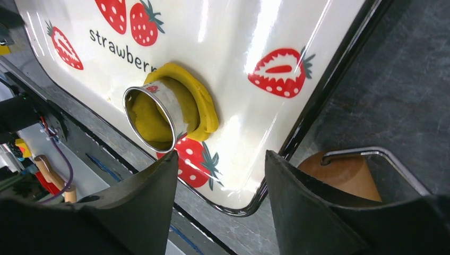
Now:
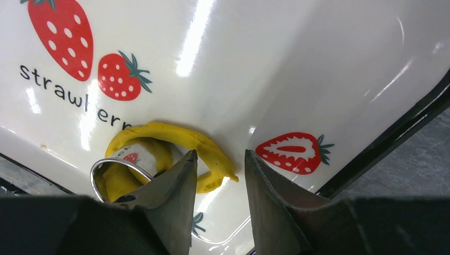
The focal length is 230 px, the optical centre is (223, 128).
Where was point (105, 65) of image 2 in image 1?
[133, 15]
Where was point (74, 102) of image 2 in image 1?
[120, 54]
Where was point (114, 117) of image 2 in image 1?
[145, 63]
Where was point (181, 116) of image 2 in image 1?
[187, 52]
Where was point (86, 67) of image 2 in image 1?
[123, 20]
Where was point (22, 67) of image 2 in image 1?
[90, 31]
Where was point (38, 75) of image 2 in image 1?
[99, 36]
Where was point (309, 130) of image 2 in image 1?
[290, 45]
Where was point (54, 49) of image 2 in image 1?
[104, 10]
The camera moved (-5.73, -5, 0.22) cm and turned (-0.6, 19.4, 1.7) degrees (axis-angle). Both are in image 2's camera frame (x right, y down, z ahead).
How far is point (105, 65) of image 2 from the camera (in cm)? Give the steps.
Same point in image 1: (133, 15)
Lens distortion: small
Without the rotation = (133, 15) rotated by (0.6, -19.4, -1.7) degrees = (19, -10)
Parallax in x = 19 - 105 = -86 px
Pixels from centre = 19 - 223 = -204 px
Depth = (focal length * move right - pixels from centre * move ahead) / parallax = (230 * (-5.73) - (-204) * 0.22) / (-86) = (-1317.9 - (-44.88)) / (-86) = -1273.02 / (-86) = 14.8 cm
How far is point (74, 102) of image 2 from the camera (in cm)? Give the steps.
Same point in image 1: (120, 54)
Lens distortion: small
Without the rotation = (120, 54) rotated by (0.6, -19.4, -1.7) degrees = (1, 37)
Parallax in x = 1 - 74 = -73 px
Pixels from centre = 1 - 223 = -222 px
Depth = (focal length * move right - pixels from centre * move ahead) / parallax = (230 * (-5.73) - (-222) * 0.22) / (-73) = (-1317.9 - (-48.84)) / (-73) = -1269.06 / (-73) = 17.4 cm
